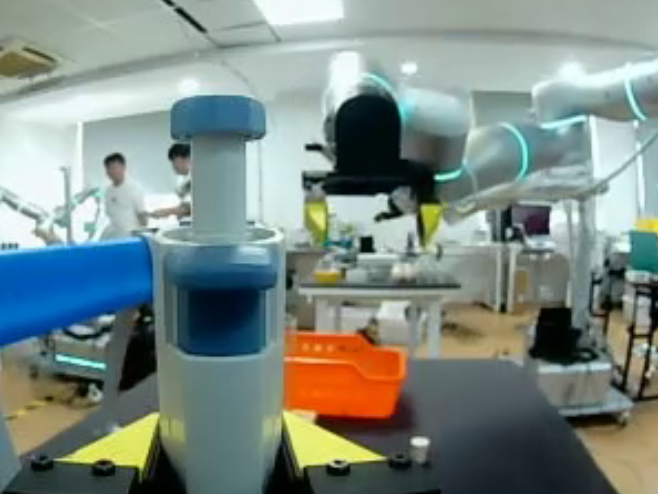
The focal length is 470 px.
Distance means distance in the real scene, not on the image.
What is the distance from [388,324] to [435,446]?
324.7 cm

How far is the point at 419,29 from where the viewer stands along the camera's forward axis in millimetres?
3763

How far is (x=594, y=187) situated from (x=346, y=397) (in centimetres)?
207.3

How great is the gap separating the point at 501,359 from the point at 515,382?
0.427 ft

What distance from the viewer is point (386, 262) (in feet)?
7.510

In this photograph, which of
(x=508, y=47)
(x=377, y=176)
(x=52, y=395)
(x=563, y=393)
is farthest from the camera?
(x=508, y=47)

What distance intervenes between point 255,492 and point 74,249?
1.111 ft

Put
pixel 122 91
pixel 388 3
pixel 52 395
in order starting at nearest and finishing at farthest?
pixel 52 395, pixel 388 3, pixel 122 91

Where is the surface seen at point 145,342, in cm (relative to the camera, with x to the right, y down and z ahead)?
(-109.4, 58.8, 265.2)

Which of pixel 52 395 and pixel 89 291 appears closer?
pixel 89 291

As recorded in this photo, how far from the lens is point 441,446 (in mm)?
561

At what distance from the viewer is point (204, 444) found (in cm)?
8.7

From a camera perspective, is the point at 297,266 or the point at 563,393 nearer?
the point at 563,393

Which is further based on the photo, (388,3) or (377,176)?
(388,3)

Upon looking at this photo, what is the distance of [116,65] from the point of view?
13.222 feet

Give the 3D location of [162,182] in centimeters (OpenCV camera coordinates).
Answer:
(-202.7, -80.1, 550.7)

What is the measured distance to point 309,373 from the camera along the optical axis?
650 mm

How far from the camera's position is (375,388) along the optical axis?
2.108ft

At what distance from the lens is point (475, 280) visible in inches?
212.81

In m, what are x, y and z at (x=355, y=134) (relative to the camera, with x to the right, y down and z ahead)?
(0.029, -0.110, 0.456)

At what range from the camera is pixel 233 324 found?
84mm

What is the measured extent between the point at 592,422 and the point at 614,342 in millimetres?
1633

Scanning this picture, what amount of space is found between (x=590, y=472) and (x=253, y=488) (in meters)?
0.541
